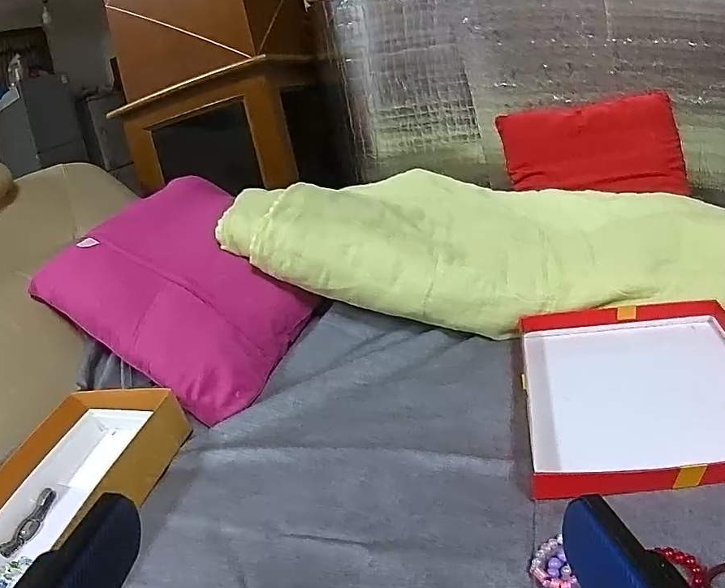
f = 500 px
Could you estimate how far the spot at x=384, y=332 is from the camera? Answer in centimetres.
It's about 65.6 cm away.
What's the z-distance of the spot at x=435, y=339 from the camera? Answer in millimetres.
Approximately 624 mm.
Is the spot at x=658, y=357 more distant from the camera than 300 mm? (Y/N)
Y
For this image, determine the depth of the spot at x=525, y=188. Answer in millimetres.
That's 1040 mm.
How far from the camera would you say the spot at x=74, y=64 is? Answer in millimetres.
About 3885 mm.
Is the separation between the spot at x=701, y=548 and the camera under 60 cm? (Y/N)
Y
